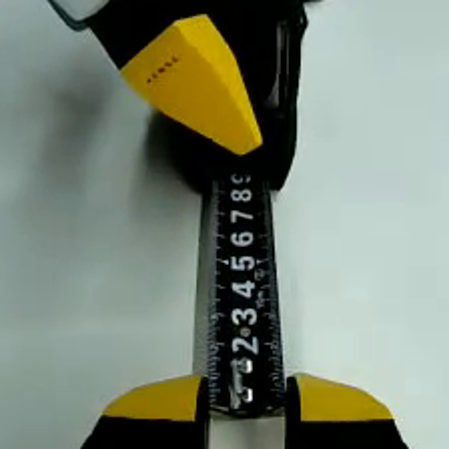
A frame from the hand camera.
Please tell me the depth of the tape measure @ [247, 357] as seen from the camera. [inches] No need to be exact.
around 5 in
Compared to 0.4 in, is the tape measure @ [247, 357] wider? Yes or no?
yes
